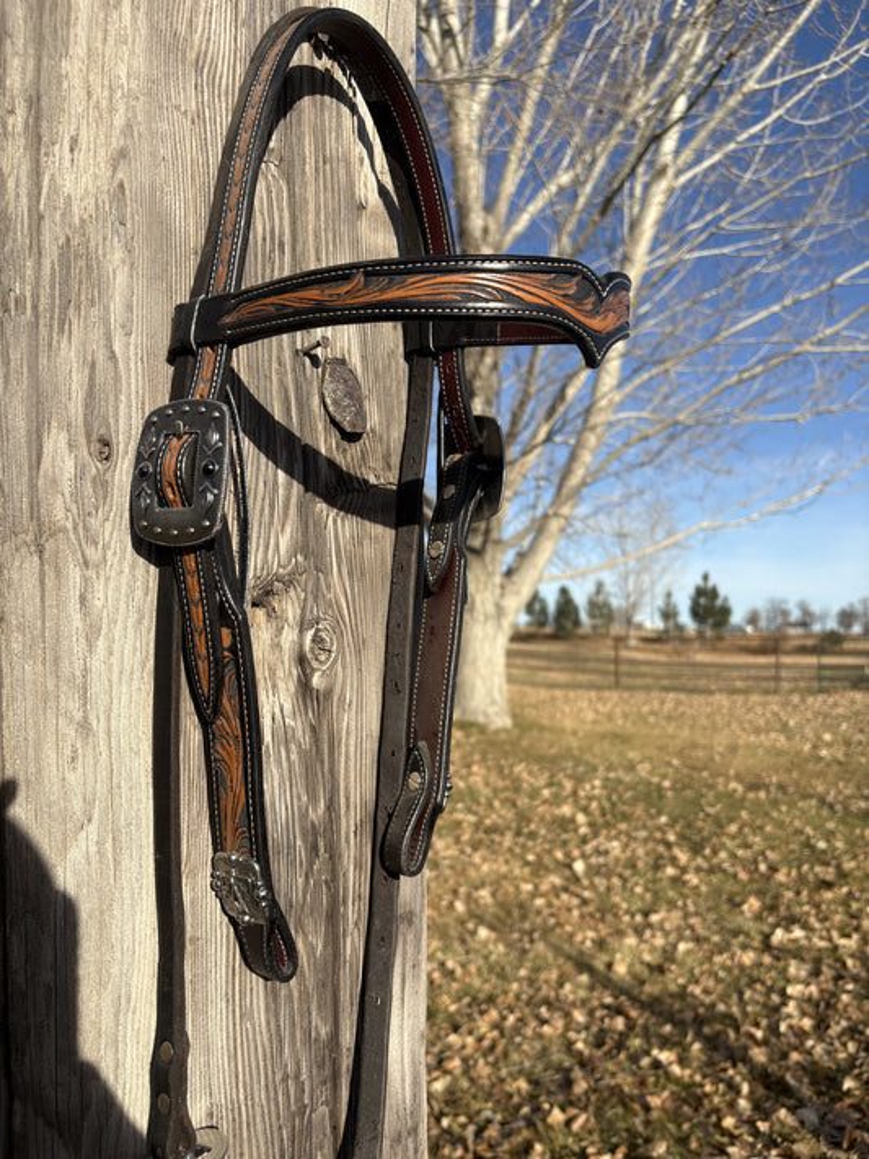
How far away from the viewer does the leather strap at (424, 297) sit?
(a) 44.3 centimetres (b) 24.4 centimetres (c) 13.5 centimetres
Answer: (a)
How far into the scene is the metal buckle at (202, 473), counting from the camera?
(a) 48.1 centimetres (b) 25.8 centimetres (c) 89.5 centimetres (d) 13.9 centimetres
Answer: (a)
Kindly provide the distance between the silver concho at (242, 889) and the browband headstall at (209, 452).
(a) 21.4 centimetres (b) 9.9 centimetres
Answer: (a)
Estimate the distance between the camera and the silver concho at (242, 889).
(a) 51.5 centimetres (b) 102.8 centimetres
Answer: (a)
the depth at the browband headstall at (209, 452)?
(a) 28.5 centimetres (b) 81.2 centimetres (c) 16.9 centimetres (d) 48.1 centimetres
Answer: (d)
